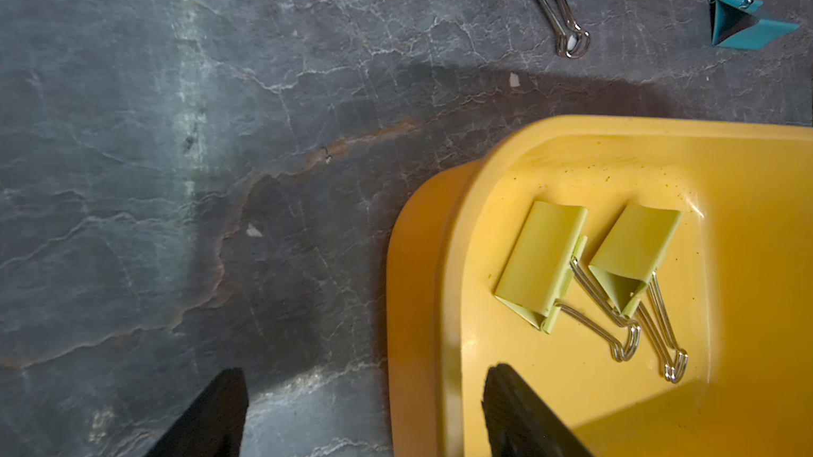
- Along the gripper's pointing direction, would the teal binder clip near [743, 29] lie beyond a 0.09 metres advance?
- yes
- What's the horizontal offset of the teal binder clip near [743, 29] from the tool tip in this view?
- right by 0.251 metres
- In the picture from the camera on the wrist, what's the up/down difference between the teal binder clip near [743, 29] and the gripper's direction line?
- up by 0.065 metres
